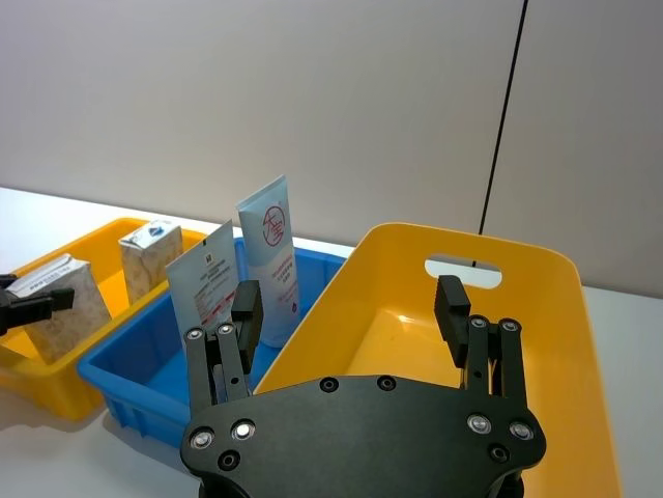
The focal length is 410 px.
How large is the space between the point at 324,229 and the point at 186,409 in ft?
1.36

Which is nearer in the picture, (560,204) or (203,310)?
(203,310)

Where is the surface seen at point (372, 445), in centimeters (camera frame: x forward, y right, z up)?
(10.5, 1.0, -5.1)

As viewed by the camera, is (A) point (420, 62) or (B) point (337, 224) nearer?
(A) point (420, 62)

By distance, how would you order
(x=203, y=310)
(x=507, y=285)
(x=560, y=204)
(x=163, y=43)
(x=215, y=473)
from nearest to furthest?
(x=215, y=473)
(x=203, y=310)
(x=507, y=285)
(x=560, y=204)
(x=163, y=43)

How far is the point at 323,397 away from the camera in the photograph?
118 mm

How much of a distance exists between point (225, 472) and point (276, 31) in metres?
0.55

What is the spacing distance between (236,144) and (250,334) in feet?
1.74

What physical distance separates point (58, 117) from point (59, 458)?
614mm

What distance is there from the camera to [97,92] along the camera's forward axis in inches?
26.18

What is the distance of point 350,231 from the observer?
0.65 m

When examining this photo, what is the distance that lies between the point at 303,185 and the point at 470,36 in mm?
305

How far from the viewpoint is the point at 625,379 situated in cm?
42.7

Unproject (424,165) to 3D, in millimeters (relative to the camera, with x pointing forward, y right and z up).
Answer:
(563, 126, 114)

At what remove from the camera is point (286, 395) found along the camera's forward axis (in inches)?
4.70

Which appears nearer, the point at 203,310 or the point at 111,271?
the point at 203,310

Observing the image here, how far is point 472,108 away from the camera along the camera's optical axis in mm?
508

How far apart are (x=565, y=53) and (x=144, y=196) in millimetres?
689

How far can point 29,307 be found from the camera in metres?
0.32

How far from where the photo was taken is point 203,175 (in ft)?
2.25

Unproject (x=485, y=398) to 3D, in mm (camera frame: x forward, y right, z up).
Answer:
(116, 44, -43)

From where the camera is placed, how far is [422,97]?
0.52 meters

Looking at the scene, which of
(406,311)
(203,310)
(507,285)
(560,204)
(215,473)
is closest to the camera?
(215,473)
